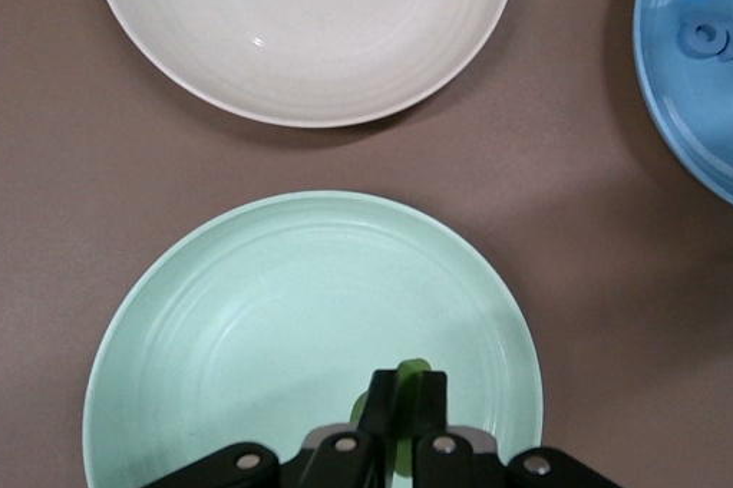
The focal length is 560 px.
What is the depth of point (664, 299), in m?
0.297
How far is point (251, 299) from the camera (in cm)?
26.2
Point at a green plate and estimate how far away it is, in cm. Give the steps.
Position in the image: (256, 332)
Edge pixels: (94, 361), (521, 313)
Size in the image = √((521 − 94)² + (361 − 313)²) = 430 px
True size ≈ 18.4 cm
Depth = focal length × true size / size in the image = 560 × 18.4 / 430 = 24.0 cm
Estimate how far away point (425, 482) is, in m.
0.107
